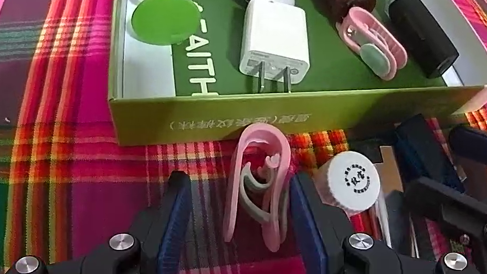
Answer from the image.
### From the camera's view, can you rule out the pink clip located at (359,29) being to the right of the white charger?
no

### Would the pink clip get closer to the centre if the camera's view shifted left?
no

